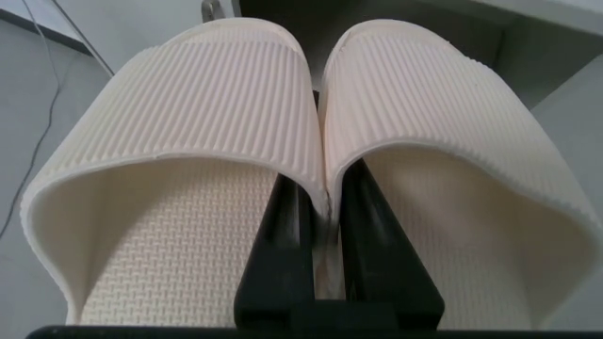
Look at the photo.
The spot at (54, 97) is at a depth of 1.3 m.
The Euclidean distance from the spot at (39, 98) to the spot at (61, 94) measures 0.1 m.
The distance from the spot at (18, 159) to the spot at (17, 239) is 0.4 m.
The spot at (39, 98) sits 1.3 m from the camera.
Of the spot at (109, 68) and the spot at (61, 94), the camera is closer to the spot at (109, 68).
